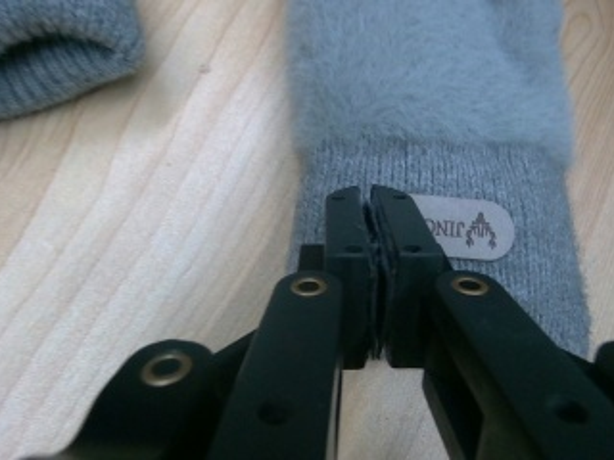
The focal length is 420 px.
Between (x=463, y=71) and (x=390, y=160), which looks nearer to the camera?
(x=390, y=160)

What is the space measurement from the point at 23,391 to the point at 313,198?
0.096 m

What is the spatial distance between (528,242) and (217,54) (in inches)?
5.06

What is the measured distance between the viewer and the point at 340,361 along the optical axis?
6.7 centimetres

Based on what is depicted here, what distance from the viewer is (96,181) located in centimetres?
14.2

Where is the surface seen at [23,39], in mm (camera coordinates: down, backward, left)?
(-55, -125, 81)

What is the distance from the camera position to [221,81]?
0.157 metres

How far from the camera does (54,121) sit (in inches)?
5.88

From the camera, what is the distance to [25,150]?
0.145m

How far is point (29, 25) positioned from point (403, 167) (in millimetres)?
112

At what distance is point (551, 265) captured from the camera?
10.7cm

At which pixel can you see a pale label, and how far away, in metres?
(461, 227), 0.109 metres

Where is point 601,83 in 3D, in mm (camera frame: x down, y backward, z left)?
(-62, -164, -123)

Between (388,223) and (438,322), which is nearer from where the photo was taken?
(438,322)

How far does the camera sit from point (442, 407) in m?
0.073

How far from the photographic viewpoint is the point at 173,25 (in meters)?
0.165

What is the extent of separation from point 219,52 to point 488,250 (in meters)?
0.122

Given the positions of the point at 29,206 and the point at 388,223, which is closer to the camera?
the point at 388,223
